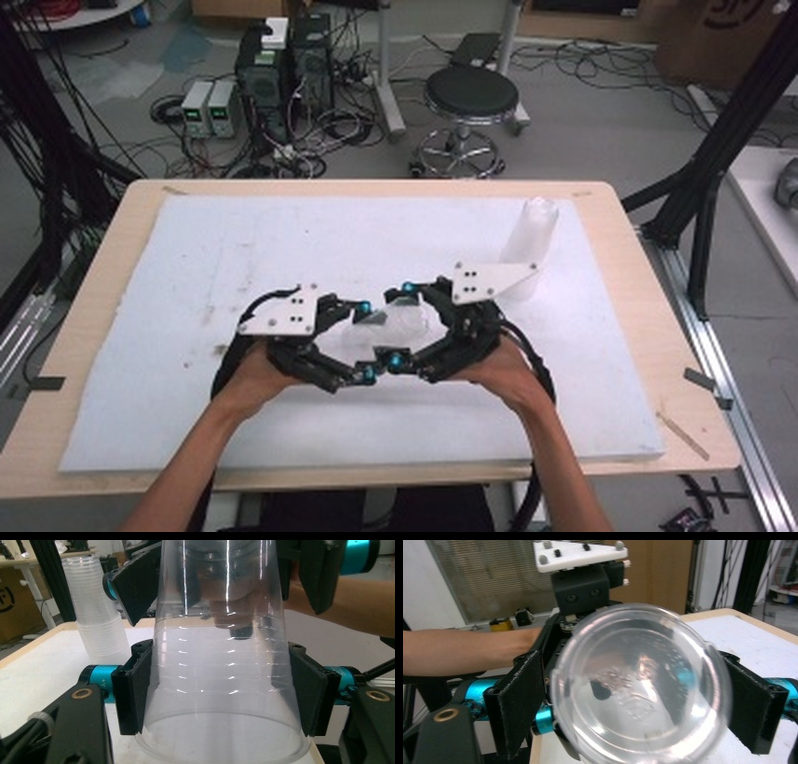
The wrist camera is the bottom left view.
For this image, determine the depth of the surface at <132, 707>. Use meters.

0.075 meters

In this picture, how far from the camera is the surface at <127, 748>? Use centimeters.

22.3 centimeters

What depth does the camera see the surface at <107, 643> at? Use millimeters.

326 millimeters

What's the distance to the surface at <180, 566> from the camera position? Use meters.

0.081 meters

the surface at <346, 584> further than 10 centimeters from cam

yes

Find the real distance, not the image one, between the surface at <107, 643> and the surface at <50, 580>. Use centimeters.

108.6 centimeters

